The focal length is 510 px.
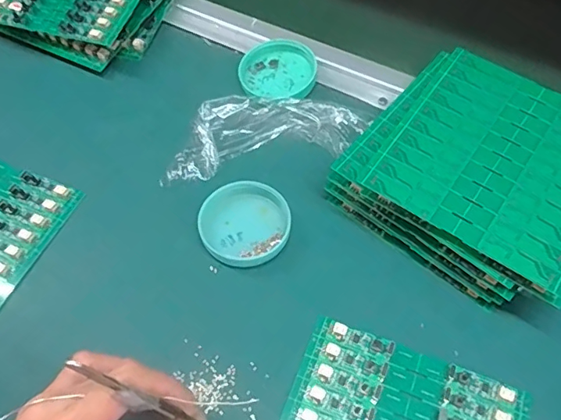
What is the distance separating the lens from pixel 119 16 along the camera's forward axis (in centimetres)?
44.8

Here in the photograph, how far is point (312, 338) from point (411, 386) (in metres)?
0.066

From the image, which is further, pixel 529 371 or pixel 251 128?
pixel 251 128

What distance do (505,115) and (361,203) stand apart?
114 millimetres

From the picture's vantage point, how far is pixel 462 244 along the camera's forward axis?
1.016 feet

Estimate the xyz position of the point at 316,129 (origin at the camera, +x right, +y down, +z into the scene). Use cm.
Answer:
(2.9, -6.6, 41.3)

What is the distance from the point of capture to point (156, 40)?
0.482 m

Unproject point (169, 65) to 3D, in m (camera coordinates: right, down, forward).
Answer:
(-0.101, -0.133, 0.466)

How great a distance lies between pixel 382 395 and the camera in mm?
306

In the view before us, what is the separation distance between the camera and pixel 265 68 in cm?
45.3

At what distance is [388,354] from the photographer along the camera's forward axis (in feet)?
1.043

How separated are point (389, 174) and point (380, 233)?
56 mm

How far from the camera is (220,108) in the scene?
421mm

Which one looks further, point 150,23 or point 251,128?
point 150,23

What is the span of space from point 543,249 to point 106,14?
0.394m

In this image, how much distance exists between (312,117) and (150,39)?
18.4cm

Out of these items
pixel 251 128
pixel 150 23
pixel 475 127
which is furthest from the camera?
pixel 150 23

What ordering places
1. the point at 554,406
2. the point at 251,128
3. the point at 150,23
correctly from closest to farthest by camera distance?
the point at 554,406 < the point at 251,128 < the point at 150,23

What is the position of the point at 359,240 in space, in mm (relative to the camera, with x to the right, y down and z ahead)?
(57, 22, 366)

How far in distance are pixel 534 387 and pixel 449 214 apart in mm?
117

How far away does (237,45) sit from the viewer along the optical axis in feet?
1.558

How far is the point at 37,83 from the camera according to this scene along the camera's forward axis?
44.8 cm

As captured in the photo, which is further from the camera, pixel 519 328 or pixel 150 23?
pixel 150 23
